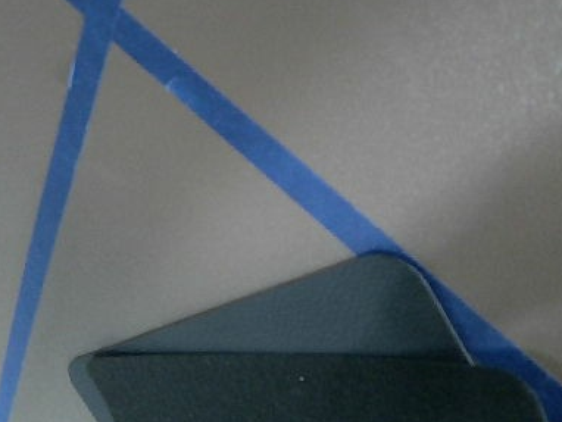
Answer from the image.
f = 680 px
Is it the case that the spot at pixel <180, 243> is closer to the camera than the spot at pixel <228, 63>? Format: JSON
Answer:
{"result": false}
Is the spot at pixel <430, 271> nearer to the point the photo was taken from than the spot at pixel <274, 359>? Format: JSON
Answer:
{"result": true}
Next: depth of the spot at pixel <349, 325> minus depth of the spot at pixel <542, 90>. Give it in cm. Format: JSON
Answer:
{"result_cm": 4.5}
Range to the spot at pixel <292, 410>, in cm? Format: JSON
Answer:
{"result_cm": 18.3}
